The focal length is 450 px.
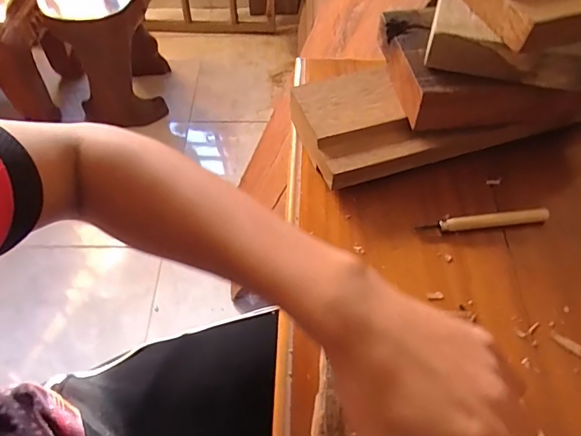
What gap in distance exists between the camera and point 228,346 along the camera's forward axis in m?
0.49

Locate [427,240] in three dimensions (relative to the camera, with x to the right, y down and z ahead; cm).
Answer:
(12.9, 2.1, 42.5)

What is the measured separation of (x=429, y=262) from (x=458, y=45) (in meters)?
0.20

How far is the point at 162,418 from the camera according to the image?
0.43m

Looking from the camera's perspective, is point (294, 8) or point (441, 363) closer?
point (441, 363)

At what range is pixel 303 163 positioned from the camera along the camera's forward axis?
1.639 ft

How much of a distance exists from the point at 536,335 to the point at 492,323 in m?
0.04

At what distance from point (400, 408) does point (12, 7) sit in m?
1.85

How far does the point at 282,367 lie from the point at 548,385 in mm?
208

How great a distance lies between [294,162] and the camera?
489 millimetres

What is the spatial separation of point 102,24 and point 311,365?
53.75 inches

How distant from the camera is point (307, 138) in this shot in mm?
496

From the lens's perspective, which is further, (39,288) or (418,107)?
(39,288)

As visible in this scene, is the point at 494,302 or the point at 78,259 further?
the point at 78,259

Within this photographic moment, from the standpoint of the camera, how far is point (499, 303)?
0.39 m

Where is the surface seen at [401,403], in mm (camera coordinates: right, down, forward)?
(56, 94, 231)

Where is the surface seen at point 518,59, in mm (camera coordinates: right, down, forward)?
(200, -139, 398)

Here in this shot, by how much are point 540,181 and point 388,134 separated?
0.559 ft

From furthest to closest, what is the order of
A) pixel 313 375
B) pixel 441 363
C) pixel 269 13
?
pixel 269 13 → pixel 313 375 → pixel 441 363

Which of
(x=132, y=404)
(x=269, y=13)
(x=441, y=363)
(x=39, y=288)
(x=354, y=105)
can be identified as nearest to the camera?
(x=441, y=363)

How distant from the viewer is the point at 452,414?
0.23 m

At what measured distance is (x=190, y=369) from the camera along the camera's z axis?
46.1 centimetres

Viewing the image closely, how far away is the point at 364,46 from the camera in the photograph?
69.0cm
